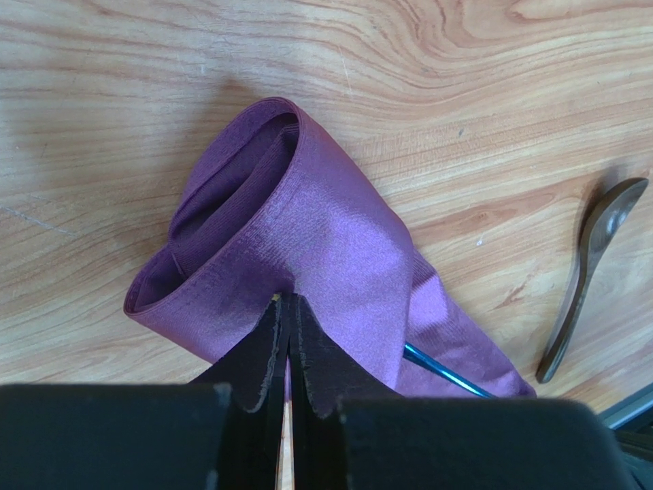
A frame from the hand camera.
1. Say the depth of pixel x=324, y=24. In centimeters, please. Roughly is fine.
About 14 cm
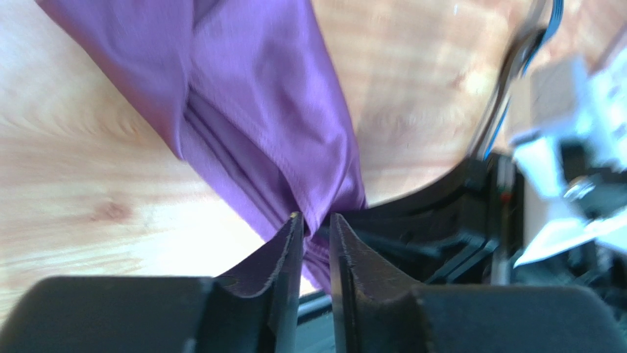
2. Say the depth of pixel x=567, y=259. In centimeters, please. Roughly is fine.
About 16 cm
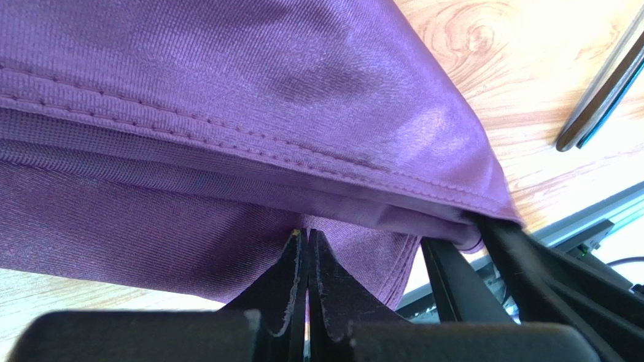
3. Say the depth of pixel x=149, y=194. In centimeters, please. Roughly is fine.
About 10 cm
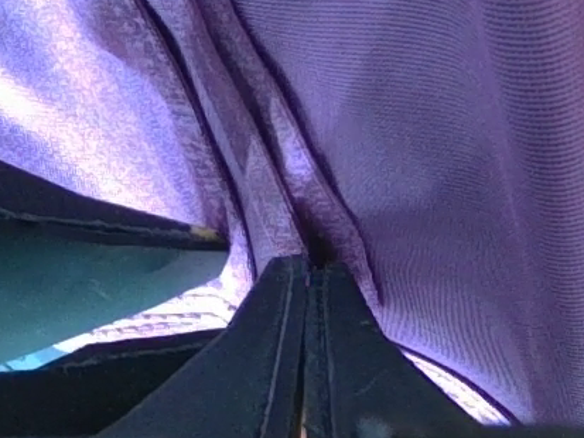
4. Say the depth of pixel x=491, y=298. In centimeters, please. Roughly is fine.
About 13 cm
